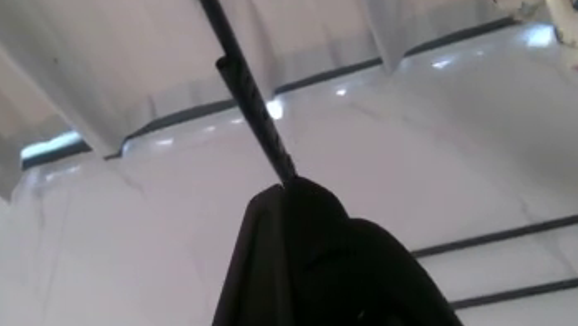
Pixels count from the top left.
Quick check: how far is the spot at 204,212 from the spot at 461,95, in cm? I'd say 77.8 cm.
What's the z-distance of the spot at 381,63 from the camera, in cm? Depth: 165.9 cm.
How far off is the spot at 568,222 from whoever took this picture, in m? That's 1.211 m.
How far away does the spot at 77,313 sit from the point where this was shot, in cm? Maybe 143.1 cm.
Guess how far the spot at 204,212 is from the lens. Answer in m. Close to 1.532 m.
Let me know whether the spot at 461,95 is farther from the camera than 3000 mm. No.
